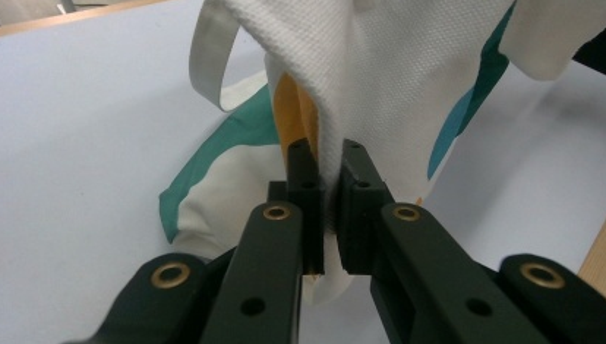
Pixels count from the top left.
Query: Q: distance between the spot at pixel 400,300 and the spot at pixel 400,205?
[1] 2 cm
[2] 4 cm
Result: [1]
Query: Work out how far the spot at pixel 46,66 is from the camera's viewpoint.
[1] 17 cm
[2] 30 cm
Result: [2]
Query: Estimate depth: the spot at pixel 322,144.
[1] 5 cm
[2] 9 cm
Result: [2]
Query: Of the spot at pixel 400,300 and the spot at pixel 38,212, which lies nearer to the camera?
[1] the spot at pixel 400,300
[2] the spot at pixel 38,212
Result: [1]
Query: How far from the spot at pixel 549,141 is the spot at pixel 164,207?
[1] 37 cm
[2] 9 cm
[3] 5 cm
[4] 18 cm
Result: [1]
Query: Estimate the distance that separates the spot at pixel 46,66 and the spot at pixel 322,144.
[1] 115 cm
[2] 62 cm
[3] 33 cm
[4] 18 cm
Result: [3]
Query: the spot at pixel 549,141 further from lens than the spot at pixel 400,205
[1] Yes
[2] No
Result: [1]
